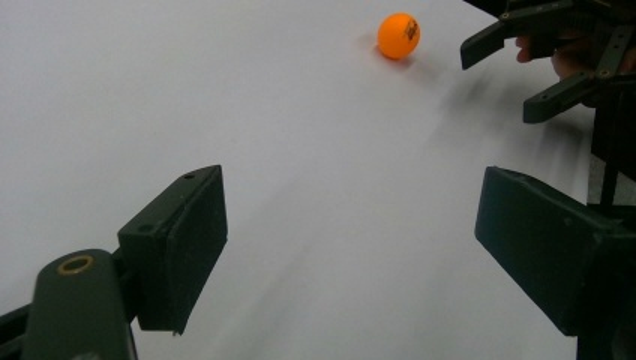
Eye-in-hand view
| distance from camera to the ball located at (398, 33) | 29.4 centimetres |
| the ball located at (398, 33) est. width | 4.1 centimetres |
